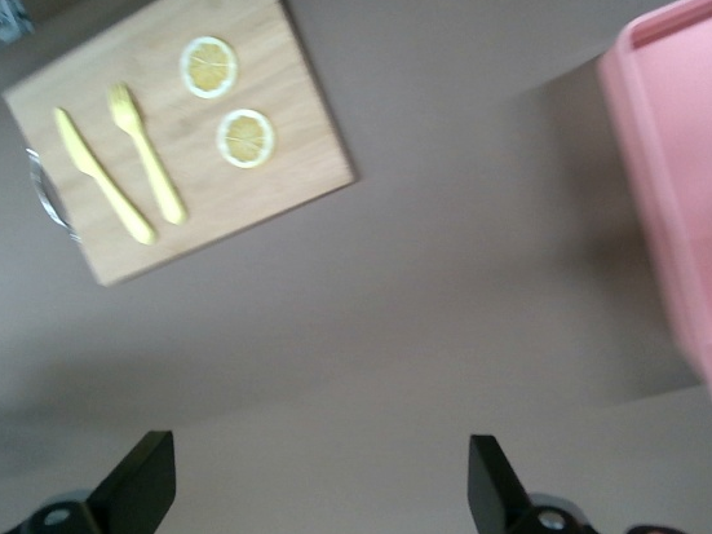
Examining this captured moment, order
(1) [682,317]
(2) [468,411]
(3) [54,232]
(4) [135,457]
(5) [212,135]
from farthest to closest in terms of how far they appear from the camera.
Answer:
(3) [54,232] → (2) [468,411] → (5) [212,135] → (1) [682,317] → (4) [135,457]

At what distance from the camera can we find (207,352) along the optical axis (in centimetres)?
60.5

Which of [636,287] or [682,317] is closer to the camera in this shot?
[682,317]

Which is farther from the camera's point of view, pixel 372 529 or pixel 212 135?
pixel 372 529

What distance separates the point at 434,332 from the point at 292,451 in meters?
0.24

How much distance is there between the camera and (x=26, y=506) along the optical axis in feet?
2.42

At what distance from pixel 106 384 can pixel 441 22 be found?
23.04 inches

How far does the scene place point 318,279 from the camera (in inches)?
21.73

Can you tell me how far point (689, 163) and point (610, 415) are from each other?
265 millimetres

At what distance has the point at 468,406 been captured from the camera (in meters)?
0.56

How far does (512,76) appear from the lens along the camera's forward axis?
462 mm

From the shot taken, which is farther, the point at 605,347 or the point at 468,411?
the point at 468,411

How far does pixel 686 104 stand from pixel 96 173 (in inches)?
23.50

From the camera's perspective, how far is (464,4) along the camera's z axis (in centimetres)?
45.4

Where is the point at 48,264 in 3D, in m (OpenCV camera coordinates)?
(-0.382, -0.003, 0.619)

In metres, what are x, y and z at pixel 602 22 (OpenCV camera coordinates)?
(0.219, -0.216, 0.436)

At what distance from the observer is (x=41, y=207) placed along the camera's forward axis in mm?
599

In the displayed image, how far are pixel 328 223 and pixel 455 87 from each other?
185 millimetres

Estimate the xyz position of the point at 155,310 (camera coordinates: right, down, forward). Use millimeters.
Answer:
(-242, 53, 604)

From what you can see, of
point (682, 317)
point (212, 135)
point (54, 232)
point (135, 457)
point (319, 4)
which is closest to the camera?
point (135, 457)

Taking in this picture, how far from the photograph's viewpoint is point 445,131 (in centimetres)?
48.6

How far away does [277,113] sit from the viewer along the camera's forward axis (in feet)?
1.65

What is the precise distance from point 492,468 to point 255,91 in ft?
1.51
